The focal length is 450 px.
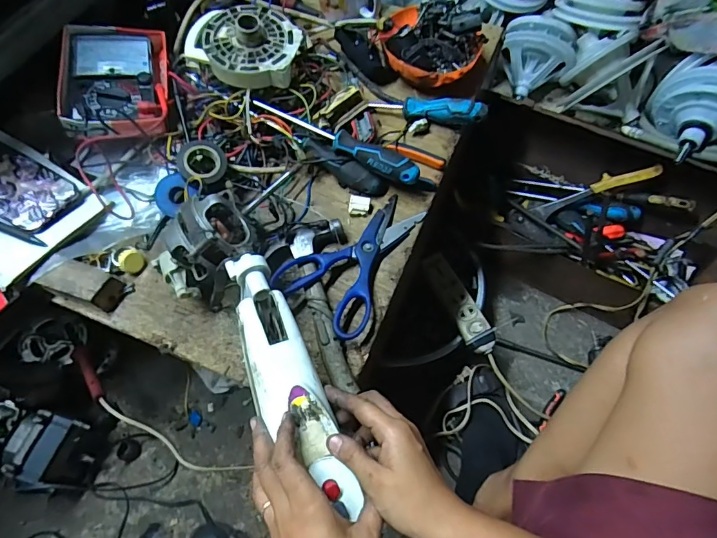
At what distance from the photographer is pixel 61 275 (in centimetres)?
50.7

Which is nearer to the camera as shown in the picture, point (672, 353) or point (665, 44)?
point (672, 353)

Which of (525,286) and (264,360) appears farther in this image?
(525,286)

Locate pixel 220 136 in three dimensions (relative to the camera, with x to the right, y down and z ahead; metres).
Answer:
(-0.176, -0.170, 0.571)

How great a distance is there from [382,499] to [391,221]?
0.317 m

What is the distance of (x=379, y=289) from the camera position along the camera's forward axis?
0.516 meters

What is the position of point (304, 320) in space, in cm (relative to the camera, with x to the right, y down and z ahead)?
(-6.2, 5.8, 50.5)

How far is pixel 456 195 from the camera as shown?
2.607 feet

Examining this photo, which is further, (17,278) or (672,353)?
(17,278)

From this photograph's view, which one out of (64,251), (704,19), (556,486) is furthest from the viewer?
(704,19)

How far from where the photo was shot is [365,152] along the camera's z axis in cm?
54.1

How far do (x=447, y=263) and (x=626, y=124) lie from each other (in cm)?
37.1

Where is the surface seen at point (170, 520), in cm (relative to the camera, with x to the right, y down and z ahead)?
(-29.8, 40.0, 70.8)

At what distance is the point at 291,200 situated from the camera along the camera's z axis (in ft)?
1.870

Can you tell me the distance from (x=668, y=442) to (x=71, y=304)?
63.8 centimetres

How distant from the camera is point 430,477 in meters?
0.352

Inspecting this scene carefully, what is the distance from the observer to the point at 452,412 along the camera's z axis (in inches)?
28.05

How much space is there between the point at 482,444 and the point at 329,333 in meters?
0.355

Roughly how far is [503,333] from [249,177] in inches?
20.48

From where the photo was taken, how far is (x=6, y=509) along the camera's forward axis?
72.0 centimetres

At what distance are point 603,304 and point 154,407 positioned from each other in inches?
31.57

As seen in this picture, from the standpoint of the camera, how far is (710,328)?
1.298 feet

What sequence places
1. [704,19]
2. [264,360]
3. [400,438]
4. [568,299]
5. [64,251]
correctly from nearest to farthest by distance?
1. [400,438]
2. [264,360]
3. [64,251]
4. [704,19]
5. [568,299]
